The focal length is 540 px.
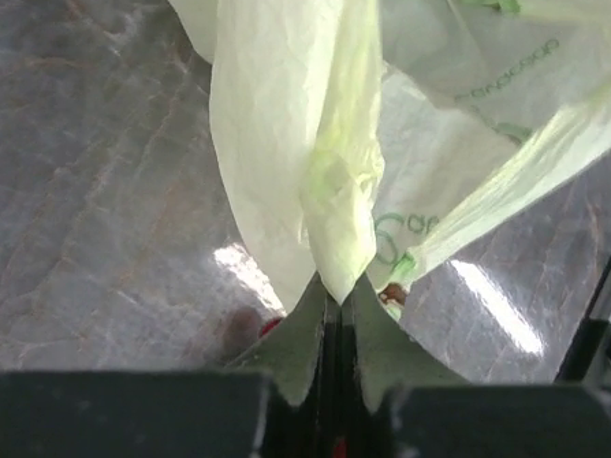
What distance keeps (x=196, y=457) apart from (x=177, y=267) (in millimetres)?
243

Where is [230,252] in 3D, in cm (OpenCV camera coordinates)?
(-3.9, 1.2, 28.2)

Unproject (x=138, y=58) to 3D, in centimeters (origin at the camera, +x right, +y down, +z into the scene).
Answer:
(-7.8, -8.0, 25.4)

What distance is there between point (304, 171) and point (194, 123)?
14.3cm

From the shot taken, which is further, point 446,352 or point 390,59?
point 446,352

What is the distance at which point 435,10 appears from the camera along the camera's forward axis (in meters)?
0.311

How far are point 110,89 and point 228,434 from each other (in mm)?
244

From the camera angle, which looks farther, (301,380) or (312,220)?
(312,220)

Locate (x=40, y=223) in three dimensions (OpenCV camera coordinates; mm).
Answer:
(-113, -3, 237)

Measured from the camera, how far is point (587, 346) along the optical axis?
46.7 cm

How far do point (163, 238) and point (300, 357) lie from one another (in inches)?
7.52

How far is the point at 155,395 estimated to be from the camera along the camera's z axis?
35 mm

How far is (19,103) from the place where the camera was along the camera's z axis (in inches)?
9.10

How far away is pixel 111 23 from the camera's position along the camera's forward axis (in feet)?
0.812

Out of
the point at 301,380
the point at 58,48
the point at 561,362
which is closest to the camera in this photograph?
the point at 301,380

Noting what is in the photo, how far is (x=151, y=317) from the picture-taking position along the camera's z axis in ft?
0.862

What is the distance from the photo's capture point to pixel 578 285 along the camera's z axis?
0.446 metres

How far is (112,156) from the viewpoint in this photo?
0.251 metres

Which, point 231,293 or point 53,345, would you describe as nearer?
point 53,345

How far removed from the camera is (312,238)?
0.131 metres

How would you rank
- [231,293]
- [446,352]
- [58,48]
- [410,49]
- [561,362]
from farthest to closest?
[561,362] → [446,352] → [410,49] → [231,293] → [58,48]

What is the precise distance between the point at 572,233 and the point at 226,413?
1.527ft

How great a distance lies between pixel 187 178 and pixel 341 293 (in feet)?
0.548
